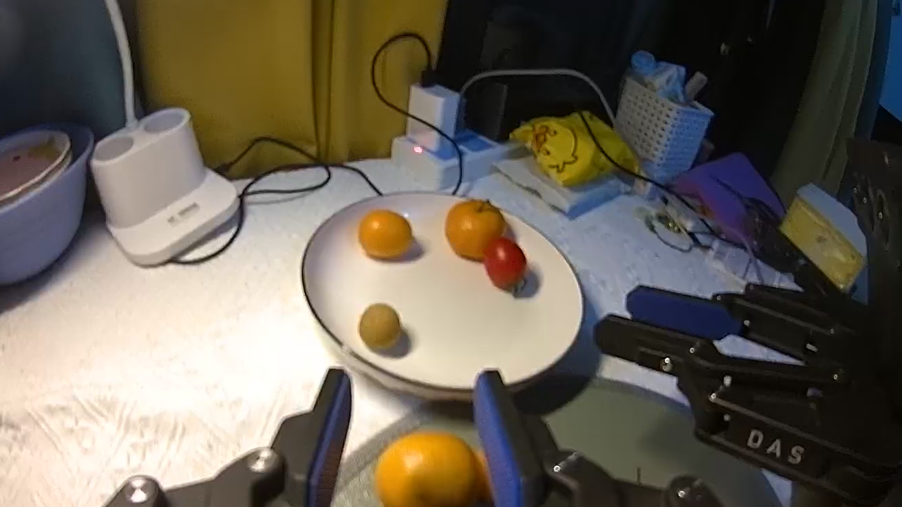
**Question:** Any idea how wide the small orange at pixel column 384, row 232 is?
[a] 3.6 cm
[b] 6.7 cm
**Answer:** [a]

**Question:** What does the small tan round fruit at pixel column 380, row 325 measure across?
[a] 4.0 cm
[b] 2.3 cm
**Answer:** [b]

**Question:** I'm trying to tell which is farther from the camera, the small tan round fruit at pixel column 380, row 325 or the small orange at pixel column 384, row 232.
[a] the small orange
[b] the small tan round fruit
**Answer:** [a]

